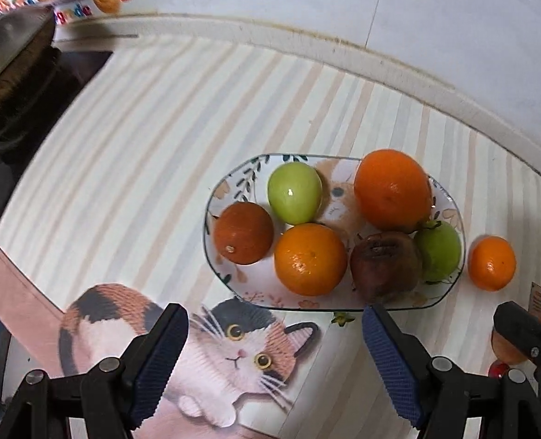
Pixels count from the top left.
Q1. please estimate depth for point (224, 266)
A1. 25.6 cm

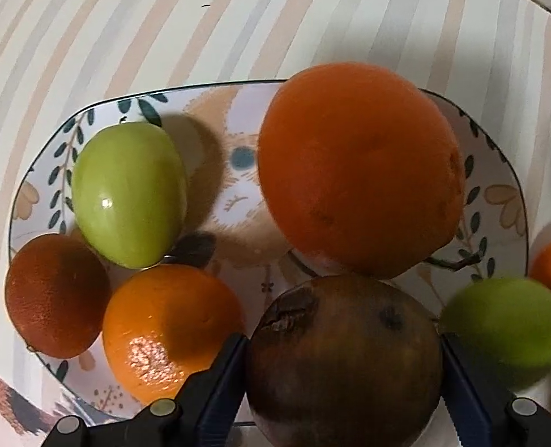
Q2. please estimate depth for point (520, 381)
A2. 9.7 cm

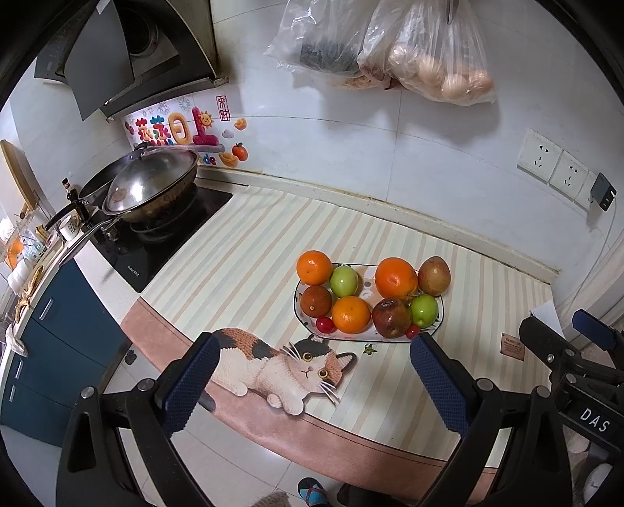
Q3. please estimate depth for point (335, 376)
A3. 35.5 cm

